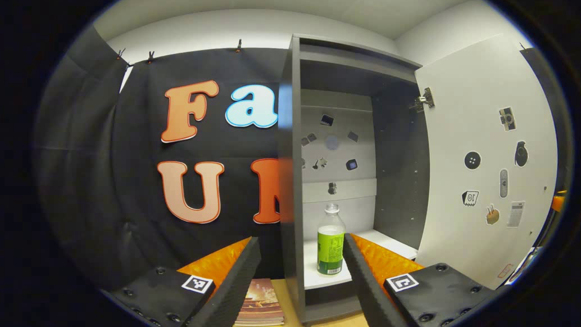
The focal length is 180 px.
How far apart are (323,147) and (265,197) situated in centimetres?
31.6

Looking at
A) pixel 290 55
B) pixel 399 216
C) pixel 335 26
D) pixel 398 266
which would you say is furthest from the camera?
pixel 335 26

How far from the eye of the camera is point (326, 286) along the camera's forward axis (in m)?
0.33

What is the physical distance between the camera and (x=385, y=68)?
356 millimetres

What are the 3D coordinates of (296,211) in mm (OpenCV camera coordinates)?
(10, 94, 300)

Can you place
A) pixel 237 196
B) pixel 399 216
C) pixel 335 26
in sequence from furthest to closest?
pixel 335 26, pixel 237 196, pixel 399 216

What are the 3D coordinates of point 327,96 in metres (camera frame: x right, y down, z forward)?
(0.133, -0.278, 0.608)

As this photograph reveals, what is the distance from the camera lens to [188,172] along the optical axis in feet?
2.18

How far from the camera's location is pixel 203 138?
0.68 meters

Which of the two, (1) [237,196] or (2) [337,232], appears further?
(1) [237,196]

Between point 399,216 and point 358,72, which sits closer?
point 358,72

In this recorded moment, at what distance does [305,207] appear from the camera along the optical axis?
585mm

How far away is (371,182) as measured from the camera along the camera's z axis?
0.62 meters

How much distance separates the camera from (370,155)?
63.4 cm

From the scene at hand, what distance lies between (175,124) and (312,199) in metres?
0.67

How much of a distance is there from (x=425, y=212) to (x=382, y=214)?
209 mm

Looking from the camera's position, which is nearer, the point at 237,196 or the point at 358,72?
the point at 358,72

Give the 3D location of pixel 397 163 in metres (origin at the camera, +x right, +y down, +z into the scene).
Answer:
(0.341, 0.004, 0.502)

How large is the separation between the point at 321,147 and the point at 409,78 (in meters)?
0.39

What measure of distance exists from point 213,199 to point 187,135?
32.2 centimetres

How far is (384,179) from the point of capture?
0.57 meters

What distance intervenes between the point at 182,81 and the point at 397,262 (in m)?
0.97

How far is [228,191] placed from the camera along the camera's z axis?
68.6cm
